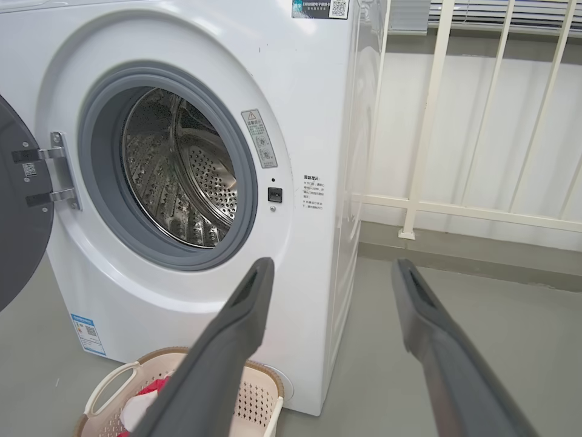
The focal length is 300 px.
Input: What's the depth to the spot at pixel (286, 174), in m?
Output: ~0.452 metres
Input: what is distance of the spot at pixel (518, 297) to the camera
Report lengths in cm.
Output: ~102.1 centimetres
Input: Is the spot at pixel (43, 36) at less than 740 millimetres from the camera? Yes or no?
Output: Yes
